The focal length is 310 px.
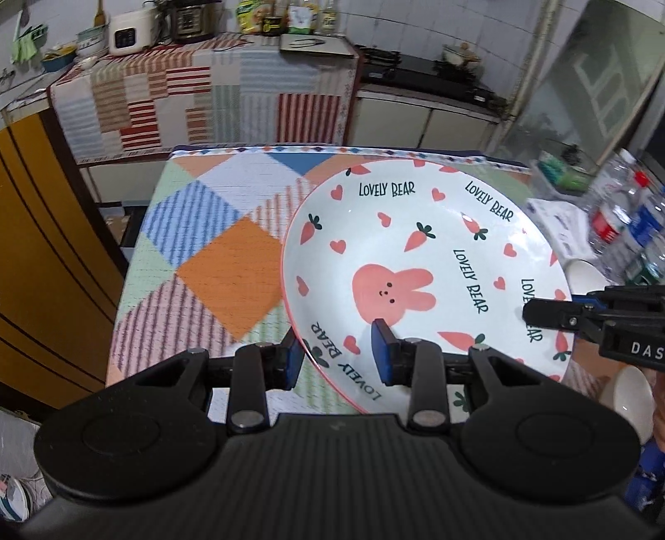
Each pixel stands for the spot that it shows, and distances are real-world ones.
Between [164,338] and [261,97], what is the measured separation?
1.081 metres

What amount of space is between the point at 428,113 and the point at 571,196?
0.921m

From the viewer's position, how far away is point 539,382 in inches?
2.61

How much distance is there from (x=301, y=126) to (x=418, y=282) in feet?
3.913

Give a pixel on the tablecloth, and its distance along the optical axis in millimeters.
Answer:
(208, 258), 360 millimeters

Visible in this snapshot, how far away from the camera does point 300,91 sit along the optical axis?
42.05 inches

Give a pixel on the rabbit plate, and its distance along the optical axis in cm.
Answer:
(416, 258), 20.5 cm

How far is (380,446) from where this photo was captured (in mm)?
53

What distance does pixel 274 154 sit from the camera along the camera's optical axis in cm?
50.4

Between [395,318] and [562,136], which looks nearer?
[395,318]

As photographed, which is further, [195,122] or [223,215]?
[195,122]

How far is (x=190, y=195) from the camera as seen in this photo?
422 mm

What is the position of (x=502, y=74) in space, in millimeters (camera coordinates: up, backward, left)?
(998, -1183, -875)

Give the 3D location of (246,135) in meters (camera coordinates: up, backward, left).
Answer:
(0.565, -1.189, 0.365)

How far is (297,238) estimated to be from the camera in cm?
17.3

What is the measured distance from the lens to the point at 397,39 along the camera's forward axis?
126.3 cm

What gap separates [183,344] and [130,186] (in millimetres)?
1356

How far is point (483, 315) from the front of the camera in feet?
0.606

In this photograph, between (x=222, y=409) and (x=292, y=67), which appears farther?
(x=292, y=67)
